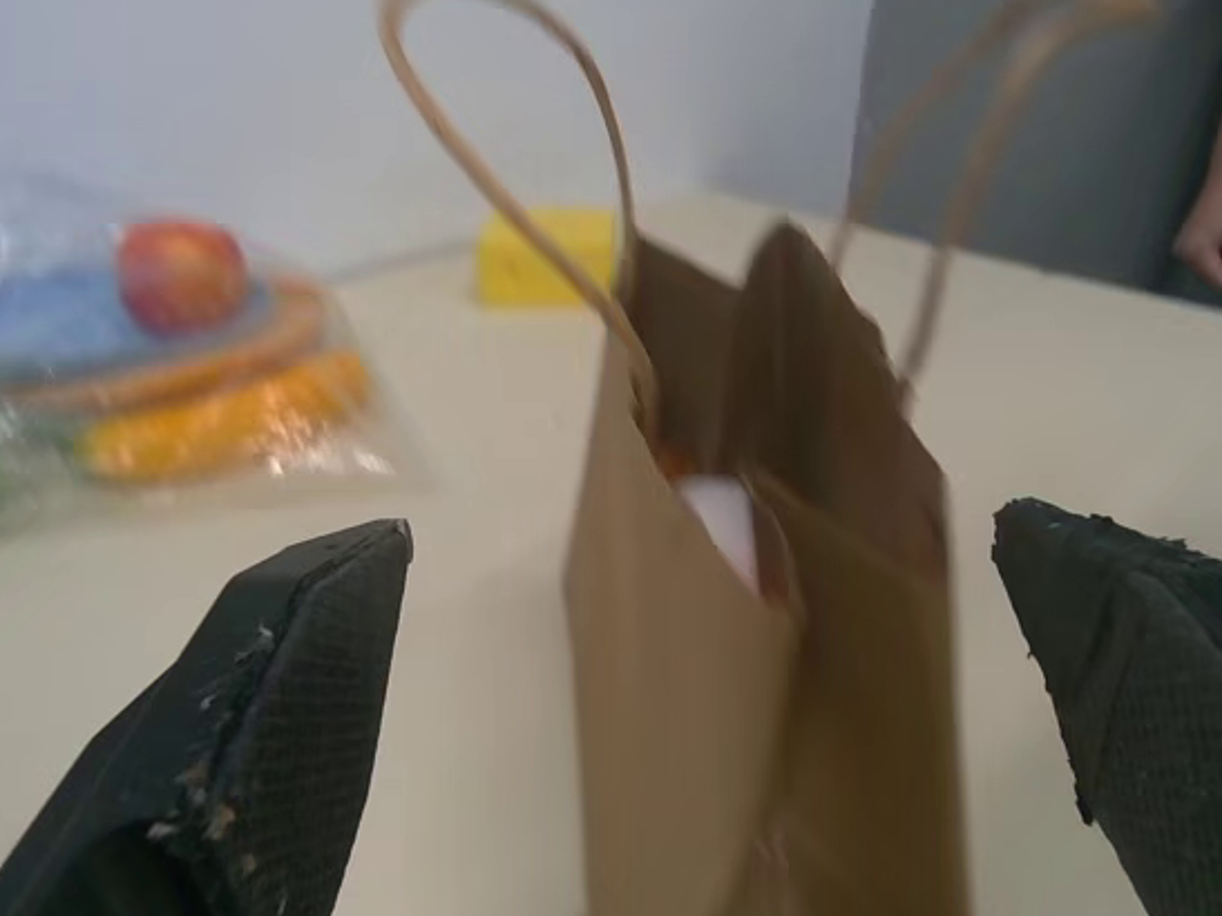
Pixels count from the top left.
(1) Set the gripper width for the carrot @ (275, 416): how wide is it? Roughly is fine.
Solution: About 0.04 m
(2) In the real world, how long is the carrot @ (275, 416)? Roughly is fine.
Solution: About 0.14 m
(3) Can you tell how far the carrot @ (275, 416) is from the camera? Roughly is fine.
Solution: About 0.44 m
